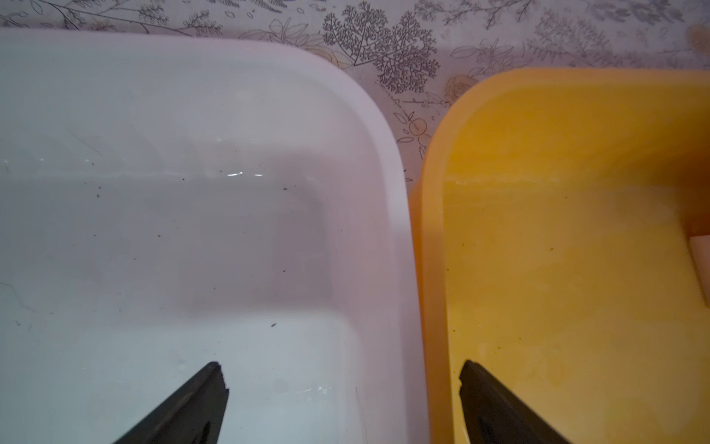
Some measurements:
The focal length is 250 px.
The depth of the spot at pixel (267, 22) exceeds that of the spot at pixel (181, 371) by 29 mm.
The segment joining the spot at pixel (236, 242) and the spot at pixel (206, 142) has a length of 54 mm.
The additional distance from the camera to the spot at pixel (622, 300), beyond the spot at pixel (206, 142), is 27 mm.
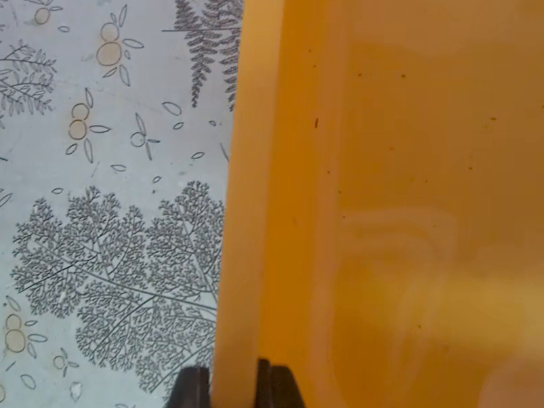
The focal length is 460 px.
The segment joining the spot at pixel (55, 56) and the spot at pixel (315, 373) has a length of 174 mm.
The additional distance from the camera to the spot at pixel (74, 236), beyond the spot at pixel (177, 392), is 121 mm.
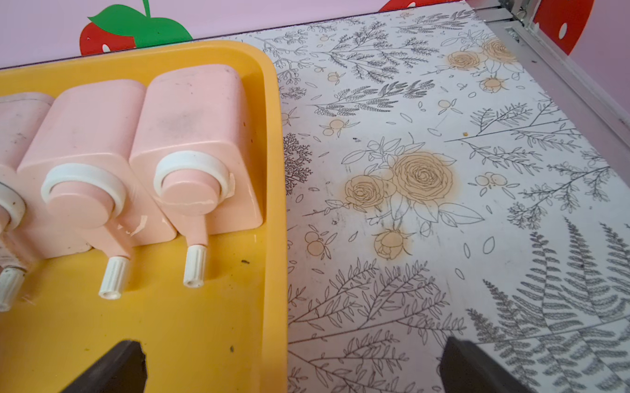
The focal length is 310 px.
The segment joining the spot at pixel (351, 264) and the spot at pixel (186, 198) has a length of 100 mm.
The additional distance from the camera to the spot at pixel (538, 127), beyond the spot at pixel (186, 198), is 97 mm.
